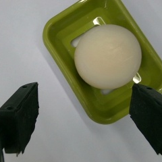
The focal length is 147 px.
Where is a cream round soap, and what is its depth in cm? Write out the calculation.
Location: (107, 55)
Opposite edges: (74, 57), (141, 57)
Size in pixels = 141 - 74 = 67 px
Actual size ≈ 6.4 cm
Depth = focal length * actual size / size in pixels = 147 * 6.4 / 67 = 14.0 cm
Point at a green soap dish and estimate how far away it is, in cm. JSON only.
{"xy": [62, 30], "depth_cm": 17.4}
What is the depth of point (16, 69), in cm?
19.5
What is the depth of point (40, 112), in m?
0.189
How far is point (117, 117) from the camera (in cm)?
14.8
